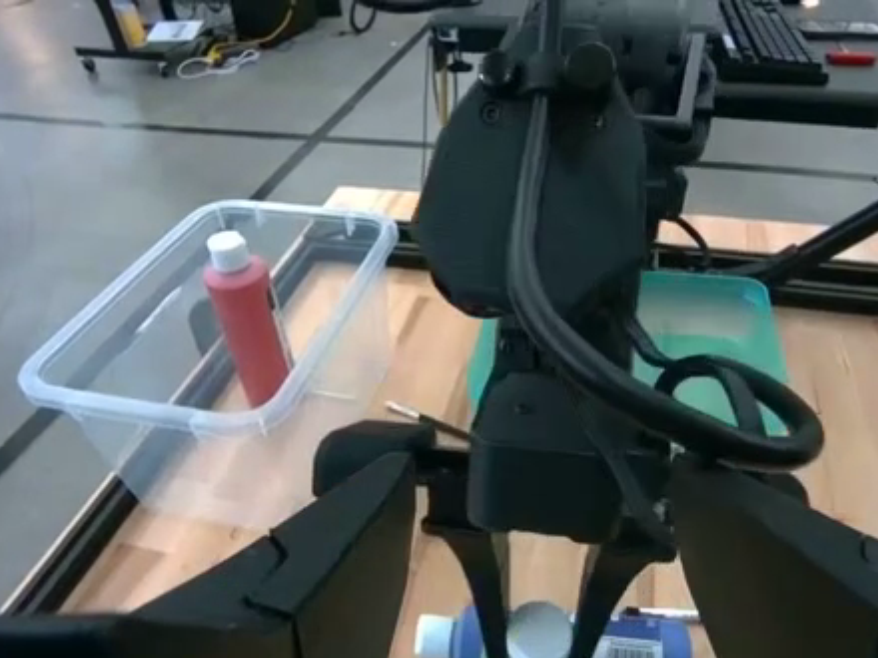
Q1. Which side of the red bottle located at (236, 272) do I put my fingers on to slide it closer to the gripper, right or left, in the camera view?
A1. left

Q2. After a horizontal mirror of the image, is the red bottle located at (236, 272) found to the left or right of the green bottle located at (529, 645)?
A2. right

